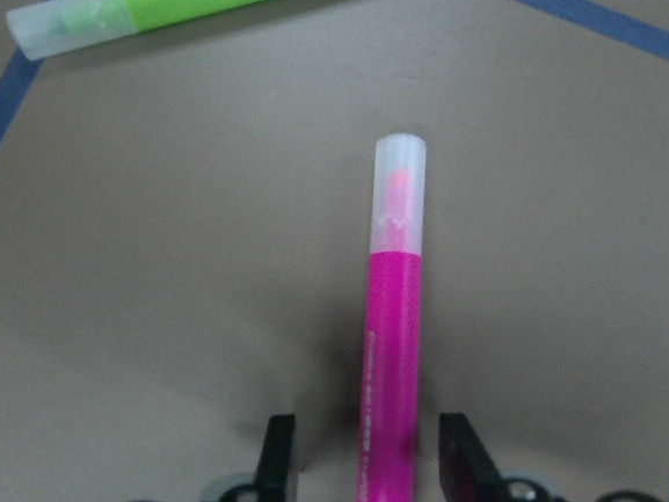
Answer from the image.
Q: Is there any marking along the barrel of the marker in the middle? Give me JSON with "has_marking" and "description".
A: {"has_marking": true, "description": "a line of small, pale lettering running lengthwise near the lower left edge, too blurry to read"}
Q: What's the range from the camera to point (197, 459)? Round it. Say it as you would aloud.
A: sixteen centimetres
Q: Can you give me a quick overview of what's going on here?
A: A bright pink marker with a translucent cap lies on a plain greyish-brown surface, with its lower end between two dark gripper fingers. A green marker lies at the top left, and strips of blue cross the upper corners.
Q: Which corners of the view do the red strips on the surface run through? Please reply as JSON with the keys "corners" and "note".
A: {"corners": ["top left", "top right"], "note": "The strips are blue, not red."}
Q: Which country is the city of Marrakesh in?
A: Marrakesh is in Morocco.
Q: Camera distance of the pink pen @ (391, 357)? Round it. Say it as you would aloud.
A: fifteen centimetres
